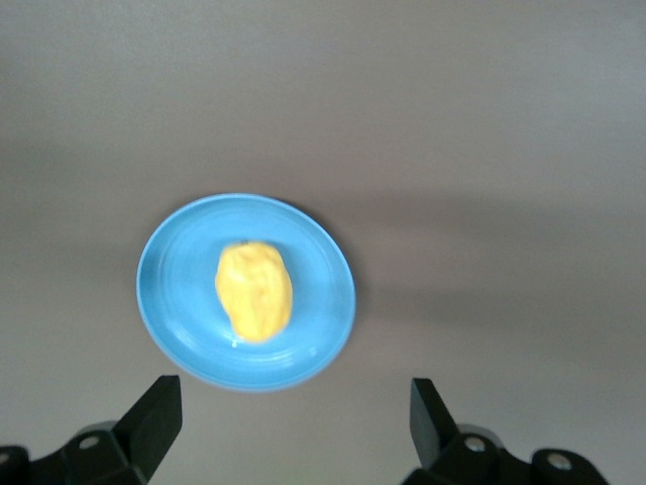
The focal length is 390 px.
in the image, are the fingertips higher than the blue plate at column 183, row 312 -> No.
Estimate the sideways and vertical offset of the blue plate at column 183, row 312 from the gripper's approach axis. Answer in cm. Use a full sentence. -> The sideways and vertical offset from the gripper's axis to the blue plate at column 183, row 312 is 12.4 centimeters to the left and 3.0 centimeters down.
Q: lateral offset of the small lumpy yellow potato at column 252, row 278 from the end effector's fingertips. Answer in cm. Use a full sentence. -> The left-right offset of the small lumpy yellow potato at column 252, row 278 with respect to the end effector is 4.6 centimeters to the left.
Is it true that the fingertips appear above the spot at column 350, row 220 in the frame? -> No.
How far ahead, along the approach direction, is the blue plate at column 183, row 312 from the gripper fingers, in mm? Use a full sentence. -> Moving straight along its axis, the tool tip reaches the level of the blue plate at column 183, row 312 after 209 millimeters.
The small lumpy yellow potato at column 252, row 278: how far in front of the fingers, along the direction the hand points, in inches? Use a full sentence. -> The small lumpy yellow potato at column 252, row 278 lies ahead of the gripper tips, along the gripper axis, by 5.9 inches.
